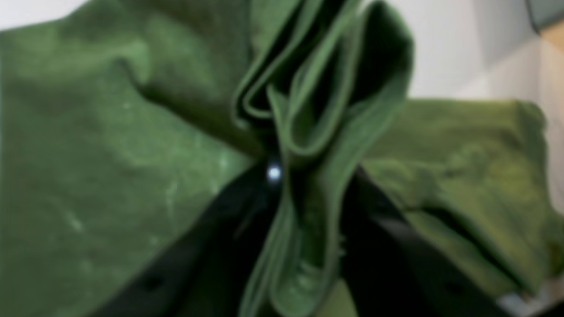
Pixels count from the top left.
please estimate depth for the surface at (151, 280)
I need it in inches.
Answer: 2.5 inches
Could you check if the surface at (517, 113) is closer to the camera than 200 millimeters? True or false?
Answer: false
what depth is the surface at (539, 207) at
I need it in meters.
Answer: 0.338 meters
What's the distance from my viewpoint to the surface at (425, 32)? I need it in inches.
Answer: 13.4 inches
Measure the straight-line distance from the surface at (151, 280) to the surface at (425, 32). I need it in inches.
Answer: 14.1 inches
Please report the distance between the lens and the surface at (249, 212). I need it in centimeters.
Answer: 9.0 centimeters
